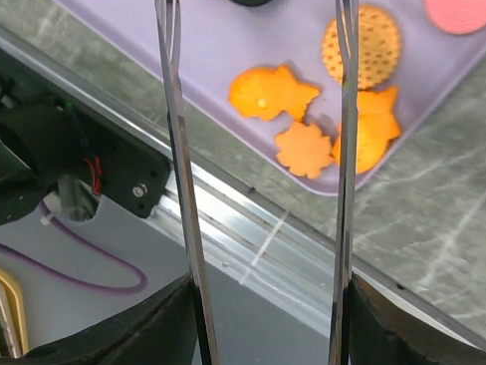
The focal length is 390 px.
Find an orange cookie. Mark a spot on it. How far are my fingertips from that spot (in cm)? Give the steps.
Where the fingertips would meet: at (271, 281), depth ≈ 14.9 cm
Orange cookie: at (305, 149), depth ≈ 27.8 cm
Forward = object depth - fingertip depth = 27.8 - 14.9 = 12.9 cm
Right of the fingertips ≈ 1.9 cm
Down from the fingertips ≈ -7.7 cm
Total distance = sqrt(forward^2 + right^2 + down^2) = sqrt(12.9^2 + 1.9^2 + (-7.7)^2) = 15.1 cm
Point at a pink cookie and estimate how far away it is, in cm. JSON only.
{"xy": [455, 14], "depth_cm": 21.9}
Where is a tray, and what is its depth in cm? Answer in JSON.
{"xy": [230, 39], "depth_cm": 26.5}
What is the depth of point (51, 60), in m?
0.319
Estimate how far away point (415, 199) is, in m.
0.293
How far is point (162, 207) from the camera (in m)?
0.366
